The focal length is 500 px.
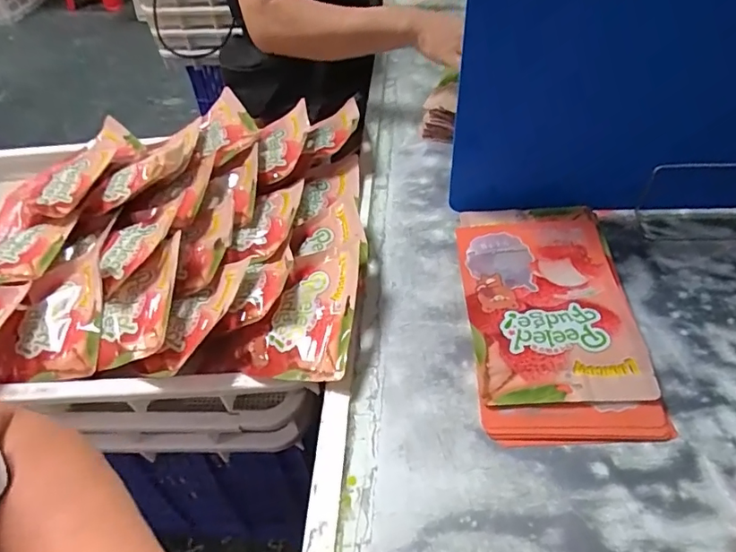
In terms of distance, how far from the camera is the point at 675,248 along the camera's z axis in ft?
1.915

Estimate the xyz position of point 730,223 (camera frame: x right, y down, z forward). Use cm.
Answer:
(43.8, -6.3, 60.2)

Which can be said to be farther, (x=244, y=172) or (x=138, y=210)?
(x=244, y=172)

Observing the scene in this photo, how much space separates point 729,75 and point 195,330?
2.268 feet

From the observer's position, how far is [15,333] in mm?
550

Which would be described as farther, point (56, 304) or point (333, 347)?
point (56, 304)

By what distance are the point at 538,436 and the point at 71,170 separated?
730 mm

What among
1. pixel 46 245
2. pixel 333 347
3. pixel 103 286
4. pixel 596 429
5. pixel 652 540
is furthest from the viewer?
pixel 46 245

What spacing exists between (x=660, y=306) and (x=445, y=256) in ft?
0.772

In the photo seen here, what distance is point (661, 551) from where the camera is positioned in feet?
1.216

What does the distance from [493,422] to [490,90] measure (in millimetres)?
328

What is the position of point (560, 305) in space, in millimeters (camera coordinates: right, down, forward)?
(195, 30, 506)

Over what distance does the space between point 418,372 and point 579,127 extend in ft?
1.188

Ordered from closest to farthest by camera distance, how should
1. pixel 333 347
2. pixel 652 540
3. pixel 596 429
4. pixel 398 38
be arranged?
pixel 652 540 < pixel 596 429 < pixel 333 347 < pixel 398 38

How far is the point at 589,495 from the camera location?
400 mm

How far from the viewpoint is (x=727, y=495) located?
1.295 feet

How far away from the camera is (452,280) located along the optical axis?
0.574 m

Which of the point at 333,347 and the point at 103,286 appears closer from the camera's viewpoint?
the point at 333,347

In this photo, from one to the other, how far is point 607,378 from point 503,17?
0.338 metres

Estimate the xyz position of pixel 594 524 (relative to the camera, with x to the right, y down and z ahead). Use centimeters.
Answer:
(17.5, 19.2, 38.5)

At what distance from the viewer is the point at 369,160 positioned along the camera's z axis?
731mm

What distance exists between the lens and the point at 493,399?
0.446 meters

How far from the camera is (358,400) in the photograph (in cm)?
47.0
